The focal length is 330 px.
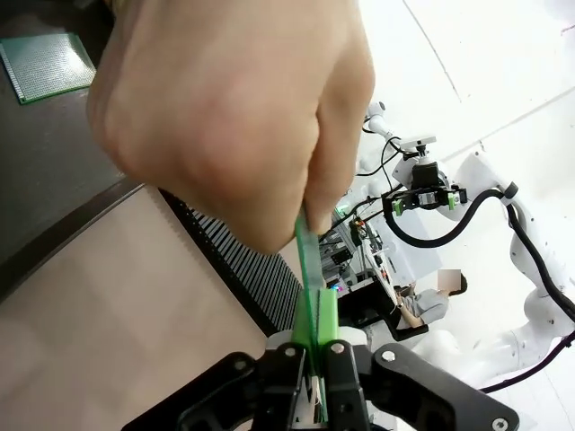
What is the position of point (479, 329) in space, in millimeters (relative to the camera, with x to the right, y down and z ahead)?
(2118, 1203, 3031)

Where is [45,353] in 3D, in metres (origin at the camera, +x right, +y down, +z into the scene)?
(-0.191, 0.105, 0.190)

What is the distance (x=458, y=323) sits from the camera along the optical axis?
10.674 feet

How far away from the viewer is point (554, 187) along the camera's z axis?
366.0 centimetres

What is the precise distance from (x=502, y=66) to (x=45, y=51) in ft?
15.145

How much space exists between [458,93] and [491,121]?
60.5 cm

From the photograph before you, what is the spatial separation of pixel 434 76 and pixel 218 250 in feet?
13.145

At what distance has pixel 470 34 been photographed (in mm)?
3157

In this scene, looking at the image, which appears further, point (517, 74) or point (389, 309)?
point (517, 74)

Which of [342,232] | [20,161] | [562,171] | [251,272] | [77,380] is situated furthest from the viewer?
[562,171]

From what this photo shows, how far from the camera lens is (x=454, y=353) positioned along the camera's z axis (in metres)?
0.663

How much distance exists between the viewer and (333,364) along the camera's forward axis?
3.71 inches

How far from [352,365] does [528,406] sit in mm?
3807

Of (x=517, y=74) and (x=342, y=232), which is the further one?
(x=517, y=74)

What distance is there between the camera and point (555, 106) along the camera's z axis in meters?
3.230

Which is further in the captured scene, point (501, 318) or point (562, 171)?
point (562, 171)

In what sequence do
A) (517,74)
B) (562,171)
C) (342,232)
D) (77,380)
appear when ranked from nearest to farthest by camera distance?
1. (77,380)
2. (342,232)
3. (517,74)
4. (562,171)

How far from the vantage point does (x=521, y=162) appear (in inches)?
143.99

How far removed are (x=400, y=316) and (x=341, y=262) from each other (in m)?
0.947

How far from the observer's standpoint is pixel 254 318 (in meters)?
0.488

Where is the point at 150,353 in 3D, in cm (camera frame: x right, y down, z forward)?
(-13.8, 13.4, 29.0)

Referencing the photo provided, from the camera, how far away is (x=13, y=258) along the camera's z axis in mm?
199

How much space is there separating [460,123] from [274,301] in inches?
160.26
